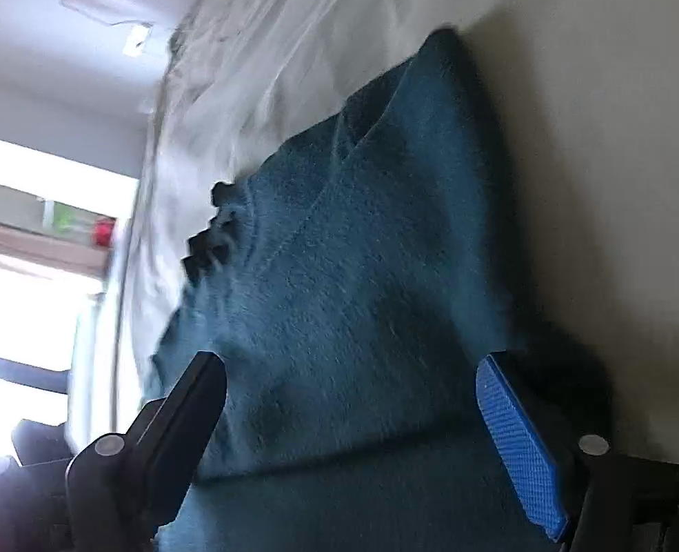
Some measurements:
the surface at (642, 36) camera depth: 11.1 centimetres
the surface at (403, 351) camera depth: 18.1 centimetres
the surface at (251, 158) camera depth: 40.3 centimetres
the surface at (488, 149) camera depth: 16.1 centimetres
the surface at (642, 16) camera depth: 11.0 centimetres
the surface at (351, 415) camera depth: 19.8 centimetres
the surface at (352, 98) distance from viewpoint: 26.1 centimetres
